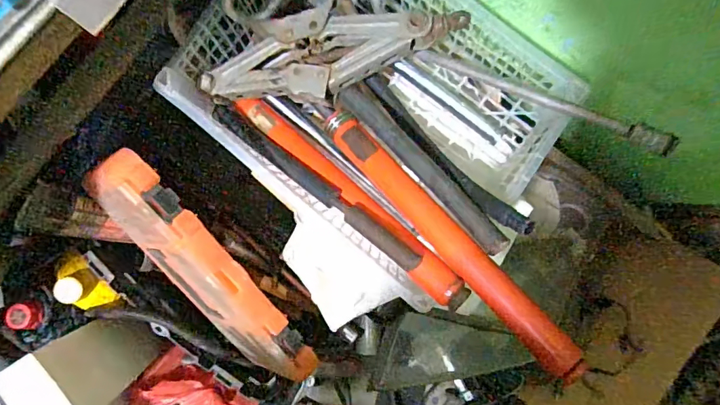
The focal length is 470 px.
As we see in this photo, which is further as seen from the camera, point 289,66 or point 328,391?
point 328,391

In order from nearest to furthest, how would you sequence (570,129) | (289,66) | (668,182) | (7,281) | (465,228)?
(465,228), (289,66), (7,281), (668,182), (570,129)

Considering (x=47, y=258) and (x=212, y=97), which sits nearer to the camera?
(x=212, y=97)

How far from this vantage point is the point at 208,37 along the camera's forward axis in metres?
0.571

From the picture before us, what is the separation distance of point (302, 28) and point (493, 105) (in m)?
0.277

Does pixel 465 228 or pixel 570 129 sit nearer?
pixel 465 228

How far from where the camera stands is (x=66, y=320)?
0.696 metres

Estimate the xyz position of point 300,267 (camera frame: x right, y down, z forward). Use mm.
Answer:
(-89, 96, 702)

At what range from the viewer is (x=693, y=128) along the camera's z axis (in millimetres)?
686

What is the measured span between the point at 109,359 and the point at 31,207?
0.269m

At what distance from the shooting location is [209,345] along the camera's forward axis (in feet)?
2.411

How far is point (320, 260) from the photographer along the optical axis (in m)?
0.694

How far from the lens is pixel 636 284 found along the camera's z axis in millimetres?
766

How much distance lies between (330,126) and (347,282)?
232mm

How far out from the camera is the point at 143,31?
2.136 ft

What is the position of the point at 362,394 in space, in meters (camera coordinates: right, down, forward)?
(0.004, 0.387, 0.950)

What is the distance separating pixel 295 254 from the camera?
712 mm

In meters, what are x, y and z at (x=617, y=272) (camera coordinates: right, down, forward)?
(0.434, 0.118, 0.799)

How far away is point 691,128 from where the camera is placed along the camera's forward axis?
690 mm

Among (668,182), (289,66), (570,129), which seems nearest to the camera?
(289,66)

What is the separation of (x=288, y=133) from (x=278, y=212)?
7.45 inches

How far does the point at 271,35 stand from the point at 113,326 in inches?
20.18

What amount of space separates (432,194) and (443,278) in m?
0.096
